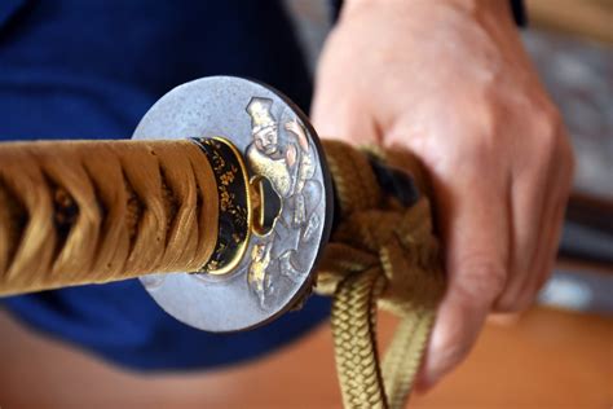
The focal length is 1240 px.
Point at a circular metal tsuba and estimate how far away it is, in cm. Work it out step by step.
Pixel: (289, 185)
Edge pixels: (245, 79), (255, 325)
Span in pixels = √((255 − 245)² + (325 − 79)²) = 246 px
Physical span ≈ 7.4 cm
Depth = focal length × physical span ÷ span in pixels = 1240 × 7.4 ÷ 246 = 37.3 cm
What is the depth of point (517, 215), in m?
0.483
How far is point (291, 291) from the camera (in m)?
0.365
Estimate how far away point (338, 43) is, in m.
0.519
